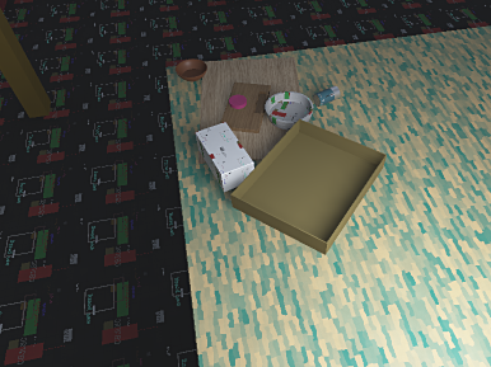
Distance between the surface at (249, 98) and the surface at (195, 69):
0.199 meters
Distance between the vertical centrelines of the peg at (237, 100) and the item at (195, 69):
0.177 meters
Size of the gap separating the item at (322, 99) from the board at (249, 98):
0.113 meters
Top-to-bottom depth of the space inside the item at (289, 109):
0.023 meters
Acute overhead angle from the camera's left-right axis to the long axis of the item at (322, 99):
29 deg
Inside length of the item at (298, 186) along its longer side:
0.263 meters
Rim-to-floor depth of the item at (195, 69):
0.020 meters
